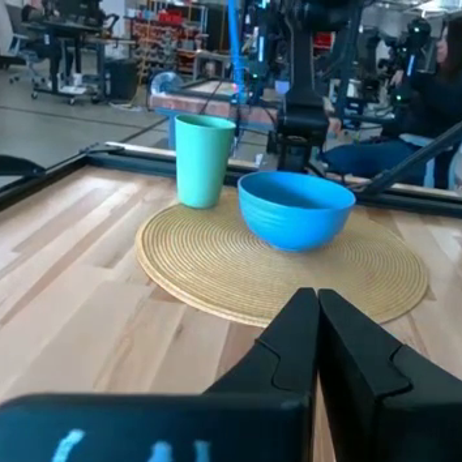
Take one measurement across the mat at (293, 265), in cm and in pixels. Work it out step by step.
Real span: about 35.7 cm
Edges: (138, 237), (426, 290)
Span in pixels = sqrt((426 - 138)^2 + (290 - 237)^2) = 293 px
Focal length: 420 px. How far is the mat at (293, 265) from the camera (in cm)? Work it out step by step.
Distance = focal length * real span / span in pixels = 420 * 35.7 / 293 = 51.2 cm
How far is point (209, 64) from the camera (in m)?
4.21
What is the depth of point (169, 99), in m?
1.93
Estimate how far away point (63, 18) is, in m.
4.34
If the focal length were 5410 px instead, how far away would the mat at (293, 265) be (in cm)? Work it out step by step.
Distance = focal length * real span / span in pixels = 5410 * 35.7 / 293 = 659.2 cm
